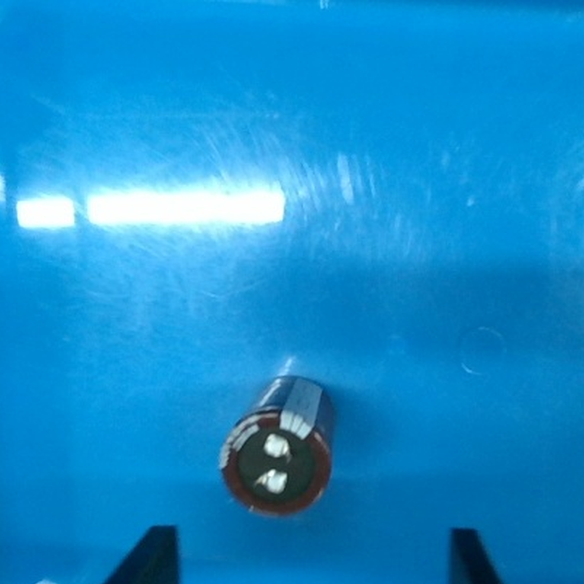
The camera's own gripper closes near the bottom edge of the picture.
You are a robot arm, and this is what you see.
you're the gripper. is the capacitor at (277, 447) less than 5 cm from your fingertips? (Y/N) Y
